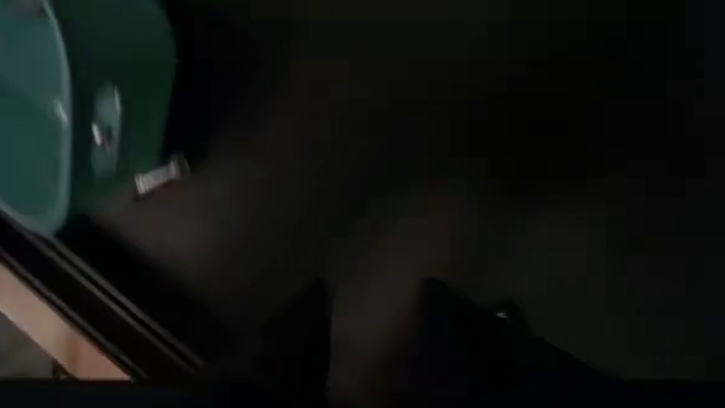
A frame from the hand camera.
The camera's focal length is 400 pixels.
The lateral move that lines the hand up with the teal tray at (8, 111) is 19.1 cm to the left.
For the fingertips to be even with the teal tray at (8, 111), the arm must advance 13.2 cm.
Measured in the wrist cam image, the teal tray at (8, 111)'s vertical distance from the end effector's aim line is 4.0 cm up.
